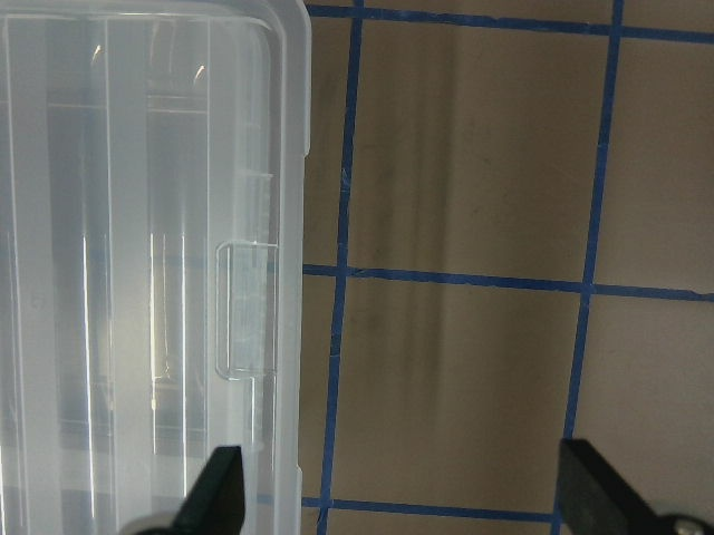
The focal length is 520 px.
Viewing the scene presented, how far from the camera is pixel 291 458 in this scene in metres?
0.35

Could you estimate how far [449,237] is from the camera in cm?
49.5

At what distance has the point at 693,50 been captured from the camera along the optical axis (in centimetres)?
47.4

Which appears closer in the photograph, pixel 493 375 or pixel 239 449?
pixel 239 449

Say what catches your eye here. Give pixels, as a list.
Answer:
- ribbed lid (135, 222)

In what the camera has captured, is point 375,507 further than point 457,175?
Yes

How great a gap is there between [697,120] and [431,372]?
344 millimetres

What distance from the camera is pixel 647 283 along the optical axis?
1.636ft

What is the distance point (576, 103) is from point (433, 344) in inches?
10.36

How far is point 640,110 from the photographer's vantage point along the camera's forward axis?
1.576 ft

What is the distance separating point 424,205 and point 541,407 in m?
0.23

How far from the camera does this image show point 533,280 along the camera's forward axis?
0.50m

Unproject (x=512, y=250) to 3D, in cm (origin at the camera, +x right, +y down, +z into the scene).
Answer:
(14.6, -1.7, 49.6)

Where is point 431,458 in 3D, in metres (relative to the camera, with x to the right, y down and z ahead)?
(0.072, 0.192, 0.520)

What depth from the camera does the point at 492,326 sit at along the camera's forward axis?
0.50 metres

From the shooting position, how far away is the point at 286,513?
1.191 ft

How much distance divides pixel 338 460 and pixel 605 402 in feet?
0.89

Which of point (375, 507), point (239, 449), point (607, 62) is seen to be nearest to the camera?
point (239, 449)
